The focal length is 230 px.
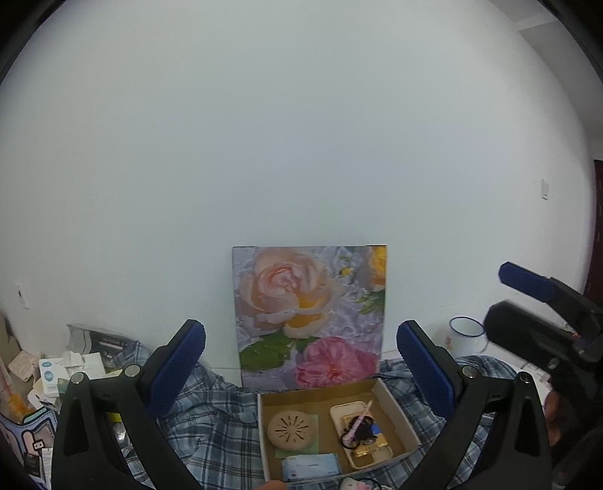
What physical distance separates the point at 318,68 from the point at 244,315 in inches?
20.26

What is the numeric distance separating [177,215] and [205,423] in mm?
380

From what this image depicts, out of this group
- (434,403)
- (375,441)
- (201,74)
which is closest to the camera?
(434,403)

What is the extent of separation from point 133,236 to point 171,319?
191mm

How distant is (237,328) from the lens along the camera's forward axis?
411mm

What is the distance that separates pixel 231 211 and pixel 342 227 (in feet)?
0.696

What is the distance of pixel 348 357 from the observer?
1.421 ft

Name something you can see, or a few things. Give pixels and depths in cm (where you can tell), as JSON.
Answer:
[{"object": "crumpled blue plaid cloth", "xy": [211, 430], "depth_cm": 27.6}, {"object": "pink clip", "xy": [351, 435], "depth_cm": 26.8}, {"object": "white enamel mug", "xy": [465, 335], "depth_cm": 42.8}, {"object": "cardboard box", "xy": [390, 409], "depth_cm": 33.7}, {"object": "rose-print board", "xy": [309, 316], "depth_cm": 42.4}, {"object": "blue tissue pack", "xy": [310, 466]}]

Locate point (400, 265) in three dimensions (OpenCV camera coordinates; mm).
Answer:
(221, 26, 483)

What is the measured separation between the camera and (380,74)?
0.379 meters

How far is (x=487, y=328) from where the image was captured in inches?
2.76

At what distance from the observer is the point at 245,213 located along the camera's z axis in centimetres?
40.7

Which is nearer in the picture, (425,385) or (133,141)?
(425,385)

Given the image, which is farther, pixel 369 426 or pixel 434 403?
pixel 369 426

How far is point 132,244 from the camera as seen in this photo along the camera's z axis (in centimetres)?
38.0

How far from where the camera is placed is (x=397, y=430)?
0.295 m

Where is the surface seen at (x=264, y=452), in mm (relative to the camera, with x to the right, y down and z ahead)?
(-54, 290, 244)

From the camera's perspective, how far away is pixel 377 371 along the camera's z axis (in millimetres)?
440
